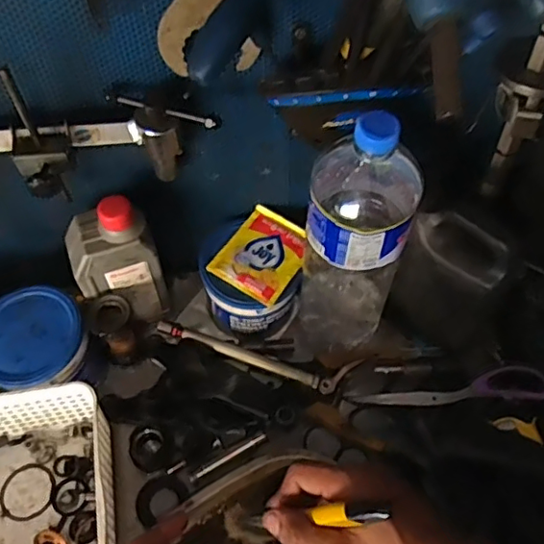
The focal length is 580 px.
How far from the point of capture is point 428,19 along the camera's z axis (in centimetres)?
21.5

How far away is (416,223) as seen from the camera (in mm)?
539

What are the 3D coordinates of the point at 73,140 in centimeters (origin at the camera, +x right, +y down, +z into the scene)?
(-16.1, -10.6, 47.2)

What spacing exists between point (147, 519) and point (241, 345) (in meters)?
0.197

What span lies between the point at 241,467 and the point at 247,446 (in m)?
0.023

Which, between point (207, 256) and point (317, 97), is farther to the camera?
point (207, 256)

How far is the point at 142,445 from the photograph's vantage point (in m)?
0.570

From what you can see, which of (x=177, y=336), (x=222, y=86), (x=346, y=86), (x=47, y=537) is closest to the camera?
(x=346, y=86)

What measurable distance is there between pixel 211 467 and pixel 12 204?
1.059 ft

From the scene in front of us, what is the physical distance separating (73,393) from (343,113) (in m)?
0.353

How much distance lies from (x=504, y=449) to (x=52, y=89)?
489 millimetres

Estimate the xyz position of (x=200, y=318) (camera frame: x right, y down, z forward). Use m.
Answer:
(-0.081, 0.053, 0.660)

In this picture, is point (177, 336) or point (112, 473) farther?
point (177, 336)

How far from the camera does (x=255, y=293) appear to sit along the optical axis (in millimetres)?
575

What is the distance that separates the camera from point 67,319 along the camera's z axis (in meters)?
0.560

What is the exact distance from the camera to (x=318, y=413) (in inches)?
23.73

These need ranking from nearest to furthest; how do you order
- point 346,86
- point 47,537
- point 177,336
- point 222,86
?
point 346,86
point 222,86
point 47,537
point 177,336

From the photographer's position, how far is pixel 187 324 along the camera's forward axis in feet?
2.164

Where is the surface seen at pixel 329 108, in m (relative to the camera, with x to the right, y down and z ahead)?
(0.046, -0.133, 0.473)

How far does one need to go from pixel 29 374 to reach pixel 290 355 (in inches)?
10.65

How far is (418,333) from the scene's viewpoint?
0.646 m

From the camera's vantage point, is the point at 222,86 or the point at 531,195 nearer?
the point at 222,86

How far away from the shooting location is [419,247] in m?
0.546
